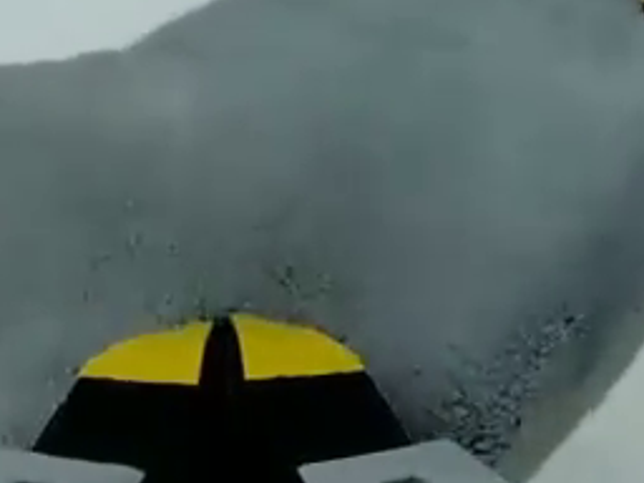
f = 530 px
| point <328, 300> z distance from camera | 12.7 centimeters |
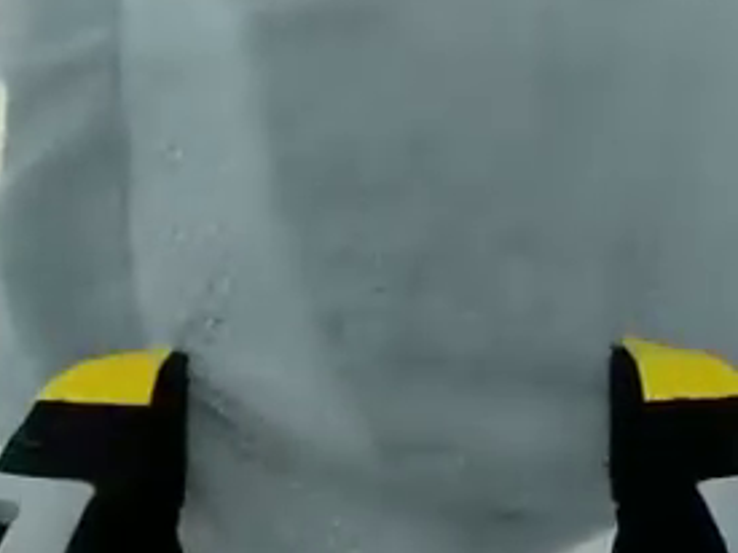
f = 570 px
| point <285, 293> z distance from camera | 14.1 centimeters |
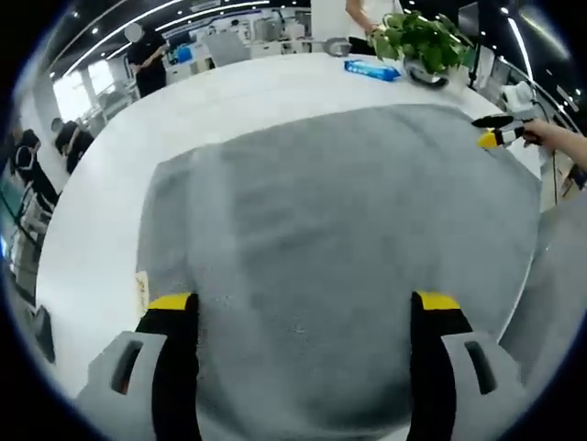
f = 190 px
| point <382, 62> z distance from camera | 47.8 centimeters |
